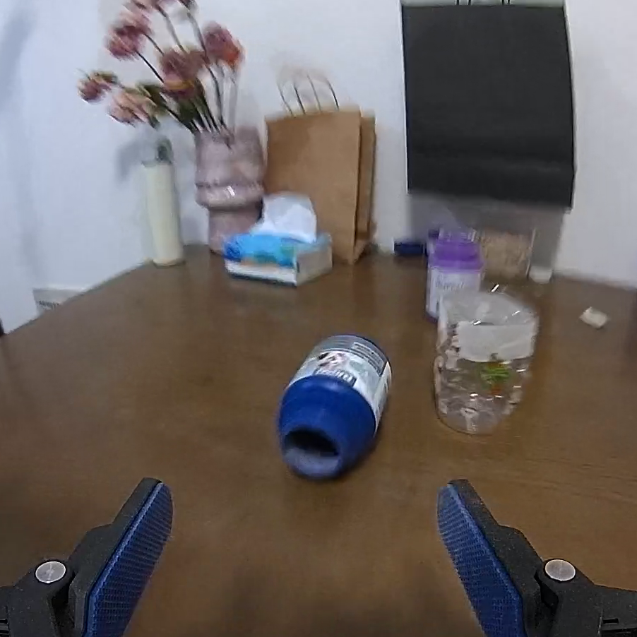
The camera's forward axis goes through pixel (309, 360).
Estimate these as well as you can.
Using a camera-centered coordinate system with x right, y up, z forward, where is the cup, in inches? (0.7, -0.9, 9.9)
